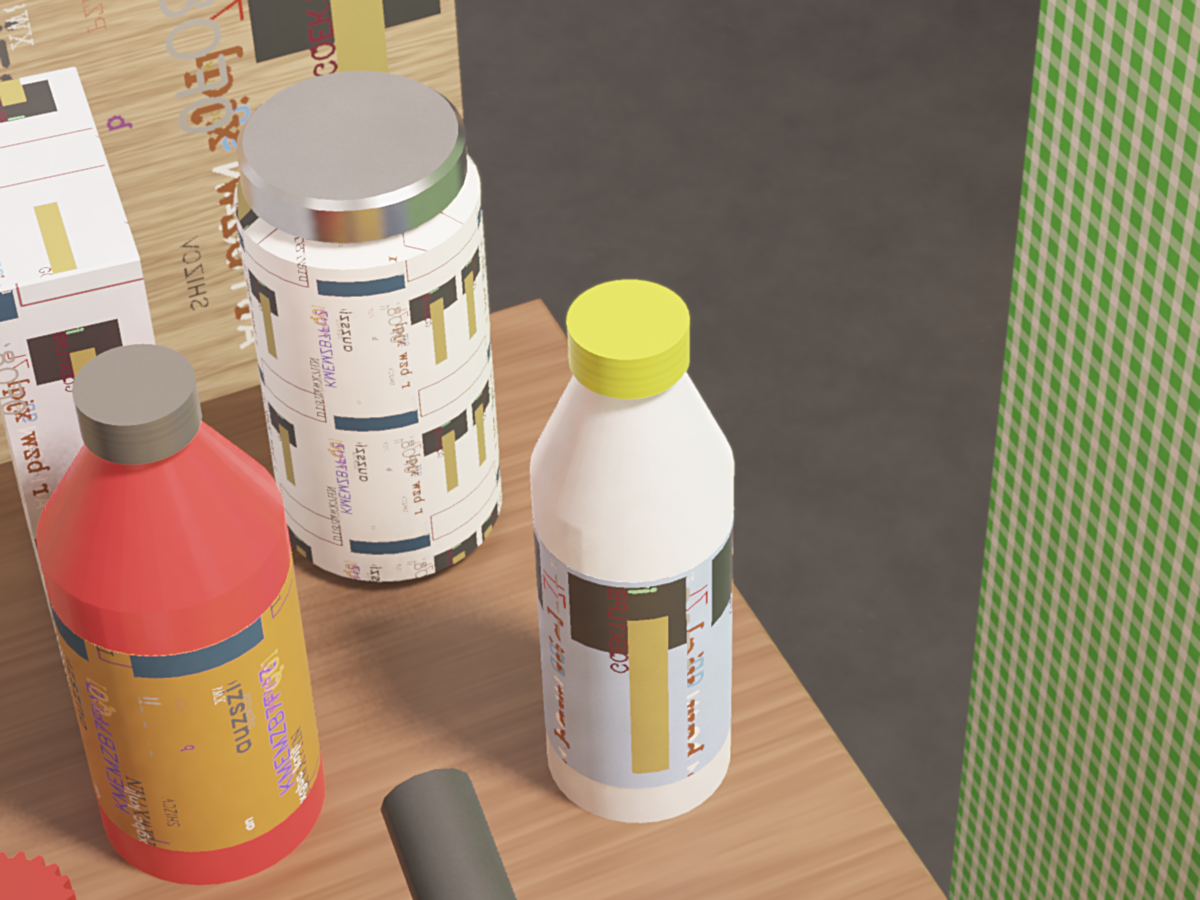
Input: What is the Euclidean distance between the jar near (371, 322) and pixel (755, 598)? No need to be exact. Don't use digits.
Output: one thousand fifty-seven millimetres
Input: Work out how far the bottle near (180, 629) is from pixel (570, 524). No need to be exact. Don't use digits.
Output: one hundred one millimetres
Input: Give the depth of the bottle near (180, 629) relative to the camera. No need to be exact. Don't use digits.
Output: six hundred seventy-two millimetres
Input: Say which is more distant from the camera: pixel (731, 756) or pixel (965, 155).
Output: pixel (965, 155)
